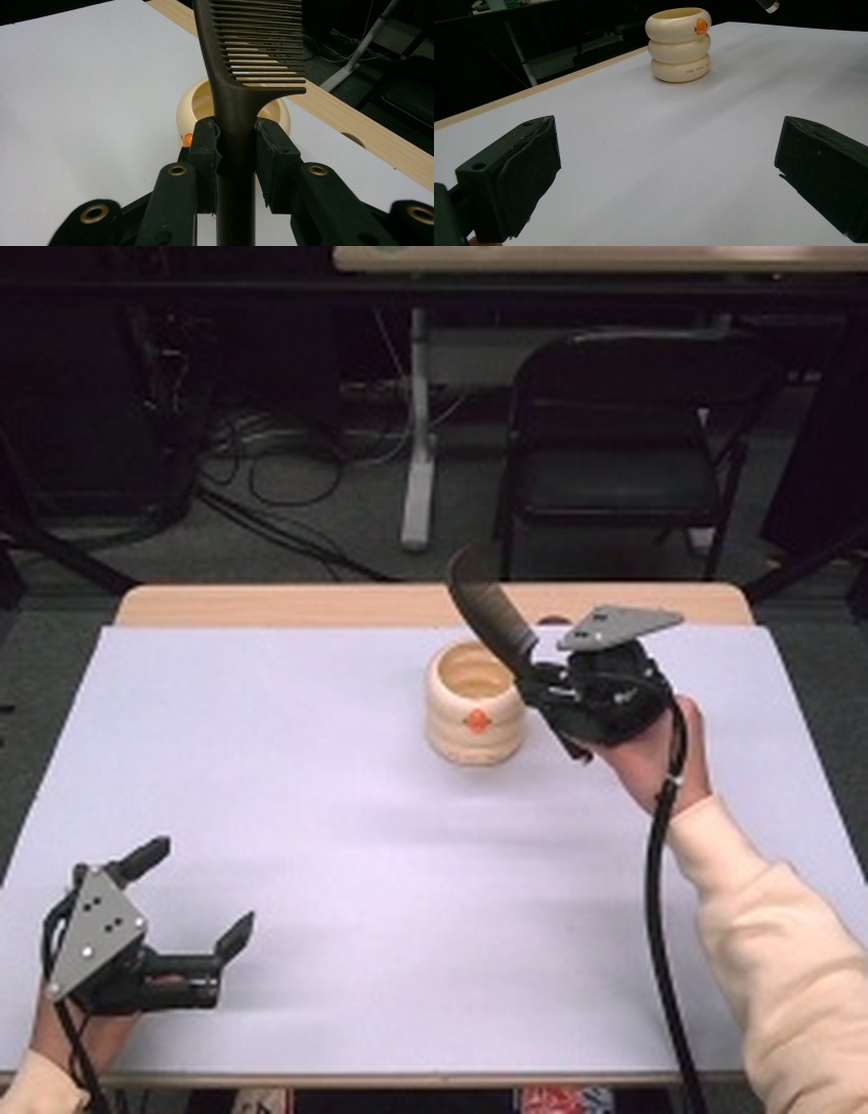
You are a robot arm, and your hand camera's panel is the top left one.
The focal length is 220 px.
the dark comb located at 246,65 depth (inches):
4
the point at 279,101 depth (inches):
8
the point at 75,131 depth (inches):
11
the point at 86,110 depth (inches):
12
the point at 372,74 depth (inches):
62
the point at 33,70 depth (inches):
13
